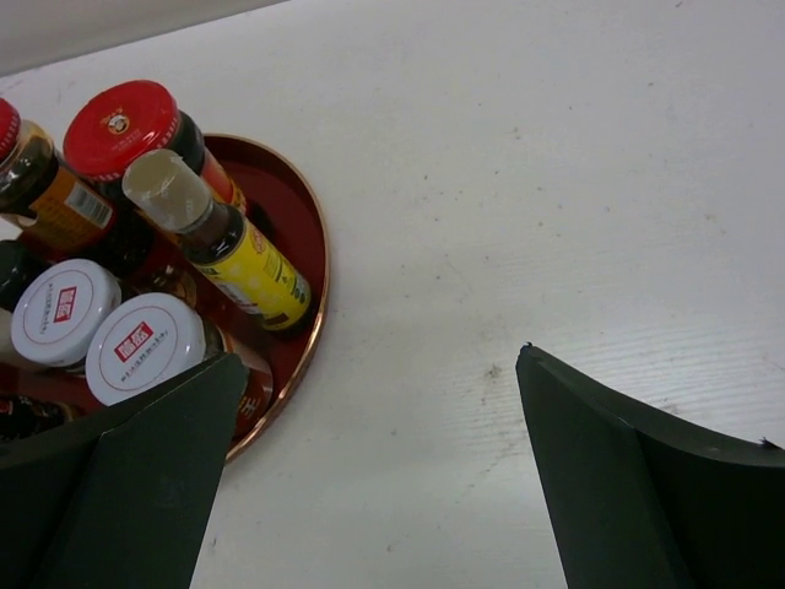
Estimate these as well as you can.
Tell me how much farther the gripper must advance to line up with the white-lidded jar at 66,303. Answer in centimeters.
8.7 cm
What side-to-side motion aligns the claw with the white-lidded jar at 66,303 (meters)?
0.175 m to the left
